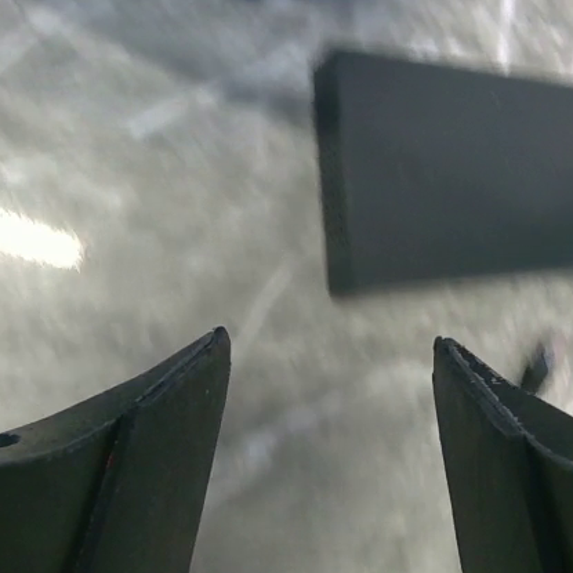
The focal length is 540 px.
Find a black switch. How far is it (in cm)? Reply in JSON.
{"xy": [464, 170], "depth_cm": 23.9}
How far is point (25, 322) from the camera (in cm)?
17.8
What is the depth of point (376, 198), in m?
0.22
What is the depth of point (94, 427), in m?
0.08
